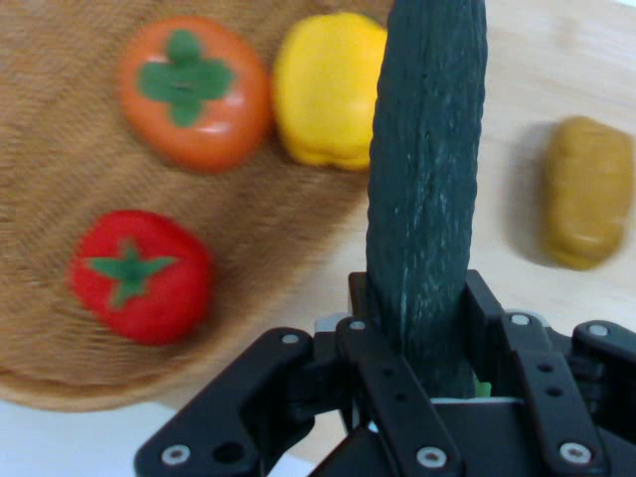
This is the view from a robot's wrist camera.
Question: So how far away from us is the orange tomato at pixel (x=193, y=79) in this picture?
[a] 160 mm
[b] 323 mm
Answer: [b] 323 mm

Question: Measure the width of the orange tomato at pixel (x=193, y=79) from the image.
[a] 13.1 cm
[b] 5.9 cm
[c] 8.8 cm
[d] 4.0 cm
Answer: [c] 8.8 cm

